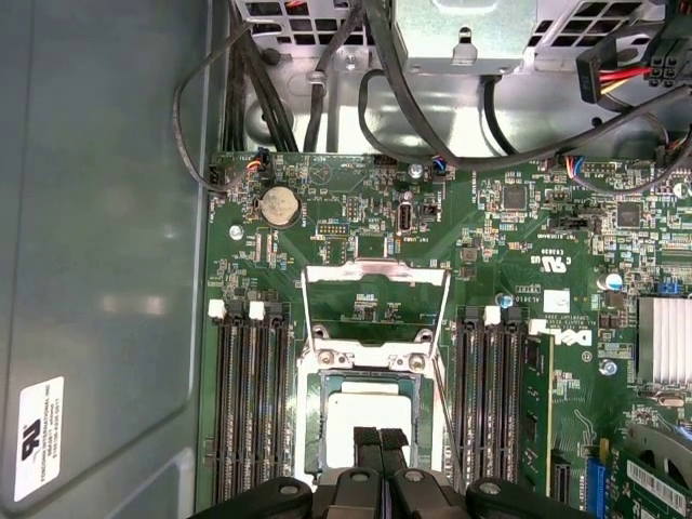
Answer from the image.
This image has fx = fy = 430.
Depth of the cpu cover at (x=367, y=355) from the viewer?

8.5 inches

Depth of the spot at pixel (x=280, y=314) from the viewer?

8.3 inches

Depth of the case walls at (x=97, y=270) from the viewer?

5.7 inches

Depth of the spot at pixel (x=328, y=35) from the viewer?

9.0 inches

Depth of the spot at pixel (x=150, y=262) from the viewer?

7.1 inches

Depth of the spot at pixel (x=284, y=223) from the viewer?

8.8 inches

